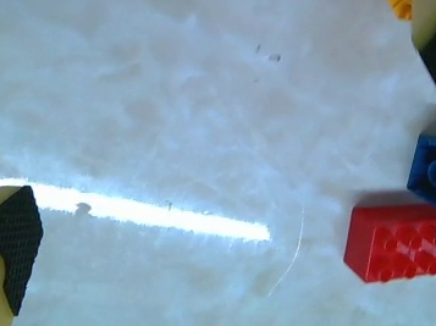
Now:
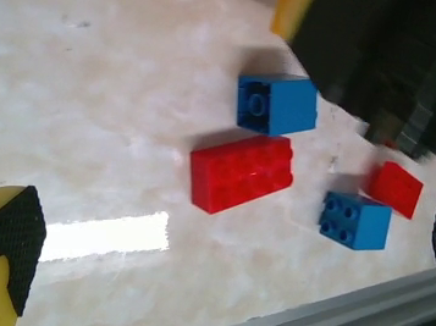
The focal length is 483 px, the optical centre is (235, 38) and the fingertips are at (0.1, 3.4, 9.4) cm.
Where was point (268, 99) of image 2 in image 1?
out of view
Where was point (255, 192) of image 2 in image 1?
[418, 269]
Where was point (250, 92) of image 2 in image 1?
[432, 156]
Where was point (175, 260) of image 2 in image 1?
[312, 317]
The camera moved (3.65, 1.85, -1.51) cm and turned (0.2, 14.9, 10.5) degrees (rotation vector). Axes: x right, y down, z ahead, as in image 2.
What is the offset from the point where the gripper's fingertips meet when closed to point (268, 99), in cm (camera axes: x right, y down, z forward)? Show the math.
In image 1: out of view, so can't triangulate
Estimated depth ≈ 28.1 cm
Right of the camera = (x - centre x) * depth / focal length = (268 - 235) * 28.1 / 483 = 1.9 cm
Down from the camera = (y - centre y) * depth / focal length = (99 - 38) * 28.1 / 483 = 3.5 cm
From the fingertips = (right, down, depth) - fingertips = (1.9, 3.5, 28.1) - (0.1, 3.4, 9.4) = (1.8, 0.1, 18.7) cm
Would the fingertips close on that exact spot? no
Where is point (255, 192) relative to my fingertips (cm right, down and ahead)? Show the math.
In image 1: (418, 269)
Lens distortion: small
Without the rotation = (418, 269) rotated by (-0.2, -14.9, -10.5) degrees = (321, 231)
Shift in x = 321 - 255 = 66 px
Pixels from centre = 321 - 235 = 86 px
Depth = (focal length * move right - pixels from centre * move ahead) / shift = (483 * 3.65 - 86 * (-1.51)) / 66 = (1762.95 - (-129.86)) / 66 = 1892.81 / 66 = 28.7 cm
Right of the camera = (x - centre x) * depth / focal length = (255 - 235) * 28.7 / 483 = 1.2 cm
Down from the camera = (y - centre y) * depth / focal length = (192 - 38) * 28.7 / 483 = 9.2 cm
From the fingertips = (right, down, depth) - fingertips = (1.2, 9.2, 28.7) - (0.1, 3.4, 9.4) = (1.1, 5.8, 19.3) cm
Would the fingertips close on that exact spot? no
